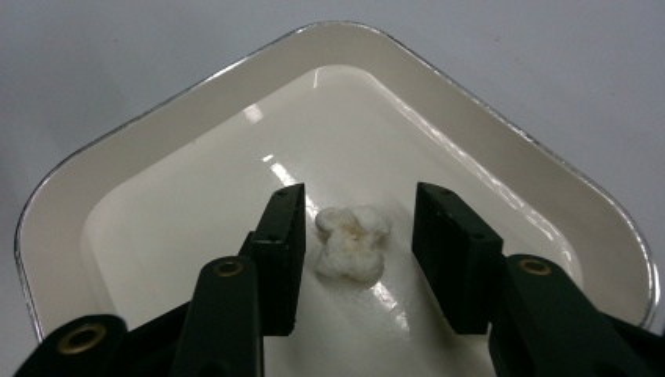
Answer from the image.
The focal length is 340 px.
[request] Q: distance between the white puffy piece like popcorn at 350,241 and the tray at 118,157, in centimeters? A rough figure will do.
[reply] approximately 9 centimeters
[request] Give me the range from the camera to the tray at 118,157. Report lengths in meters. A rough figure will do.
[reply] approximately 0.13 meters
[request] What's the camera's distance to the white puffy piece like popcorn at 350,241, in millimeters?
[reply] approximately 103 millimeters
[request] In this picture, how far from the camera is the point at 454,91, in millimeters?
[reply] approximately 122 millimeters
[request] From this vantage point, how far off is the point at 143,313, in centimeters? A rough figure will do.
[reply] approximately 11 centimeters
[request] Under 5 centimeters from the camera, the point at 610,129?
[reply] no
